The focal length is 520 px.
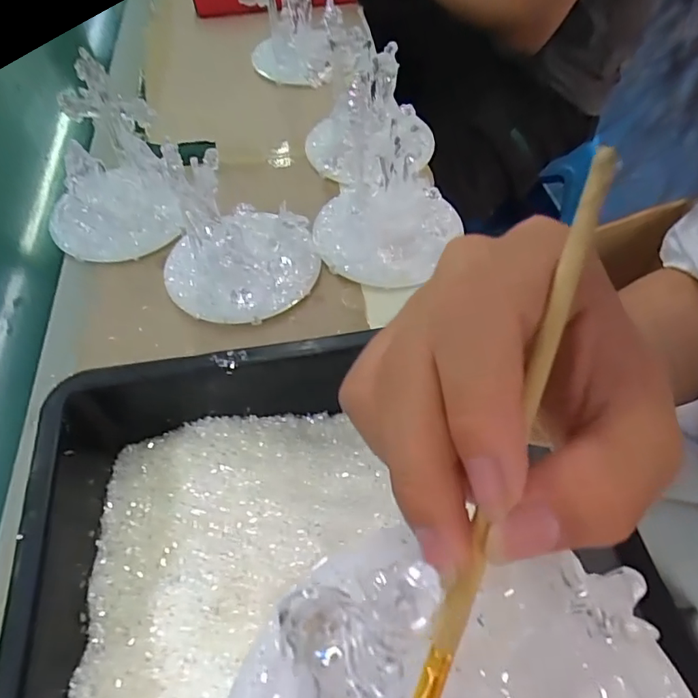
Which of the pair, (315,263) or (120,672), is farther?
(315,263)

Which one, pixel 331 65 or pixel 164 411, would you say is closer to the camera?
pixel 164 411

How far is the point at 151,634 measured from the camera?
9.56 inches

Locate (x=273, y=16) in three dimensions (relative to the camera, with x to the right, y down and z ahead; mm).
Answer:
(-93, -408, 645)

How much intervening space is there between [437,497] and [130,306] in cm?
37.9

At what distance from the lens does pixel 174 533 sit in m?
0.276

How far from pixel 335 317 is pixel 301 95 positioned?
358mm

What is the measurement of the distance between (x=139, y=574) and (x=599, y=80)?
3.090 feet

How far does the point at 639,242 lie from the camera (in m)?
0.905

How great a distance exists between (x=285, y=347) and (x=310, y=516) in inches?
3.76

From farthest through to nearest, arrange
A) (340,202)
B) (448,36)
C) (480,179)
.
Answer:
(480,179) → (448,36) → (340,202)

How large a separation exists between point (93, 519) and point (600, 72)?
0.928 metres

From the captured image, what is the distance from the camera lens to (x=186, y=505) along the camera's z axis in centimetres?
28.5

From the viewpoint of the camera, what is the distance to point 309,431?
326 mm

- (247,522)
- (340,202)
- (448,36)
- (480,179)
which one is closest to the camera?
(247,522)

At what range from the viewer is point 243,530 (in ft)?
0.918

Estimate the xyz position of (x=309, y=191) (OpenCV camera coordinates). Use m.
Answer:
(-0.041, -0.161, 0.537)

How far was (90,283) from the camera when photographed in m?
0.448

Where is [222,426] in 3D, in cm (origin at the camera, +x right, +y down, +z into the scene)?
(-7.6, 4.7, 31.4)

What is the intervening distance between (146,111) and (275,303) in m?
0.204

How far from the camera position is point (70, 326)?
422 mm

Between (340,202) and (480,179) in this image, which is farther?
(480,179)

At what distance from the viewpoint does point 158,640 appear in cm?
24.1
